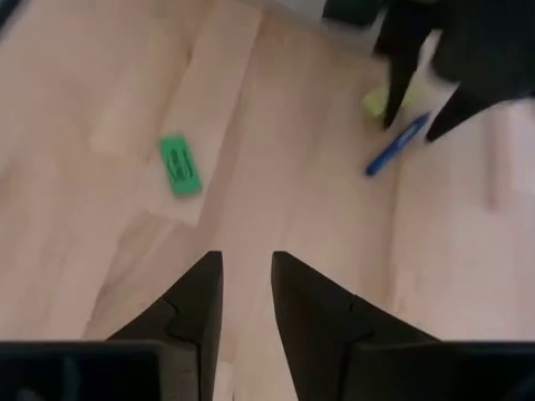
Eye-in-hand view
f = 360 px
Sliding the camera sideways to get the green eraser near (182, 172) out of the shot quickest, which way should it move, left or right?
right
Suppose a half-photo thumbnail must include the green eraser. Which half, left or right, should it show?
left
